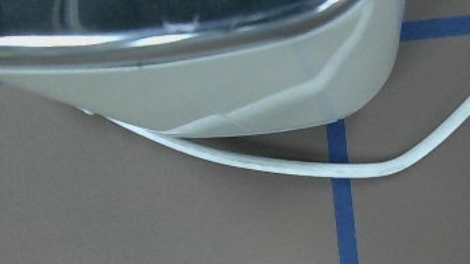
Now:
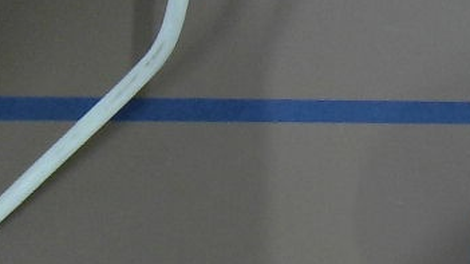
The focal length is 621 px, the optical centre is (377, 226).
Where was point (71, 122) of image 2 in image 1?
out of view
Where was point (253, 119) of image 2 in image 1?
out of view
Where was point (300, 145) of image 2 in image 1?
out of view
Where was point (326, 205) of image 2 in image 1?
out of view
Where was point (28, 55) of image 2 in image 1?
out of view
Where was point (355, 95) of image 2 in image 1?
out of view
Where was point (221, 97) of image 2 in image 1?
out of view
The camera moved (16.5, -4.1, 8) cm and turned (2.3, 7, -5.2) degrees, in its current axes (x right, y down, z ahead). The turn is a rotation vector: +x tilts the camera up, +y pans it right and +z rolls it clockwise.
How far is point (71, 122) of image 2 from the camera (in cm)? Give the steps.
In image 1: out of view, so can't triangulate
Depth by eye ~ 25.5 cm
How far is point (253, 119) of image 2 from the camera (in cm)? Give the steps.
In image 1: out of view, so can't triangulate
Depth by eye ~ 26.4 cm
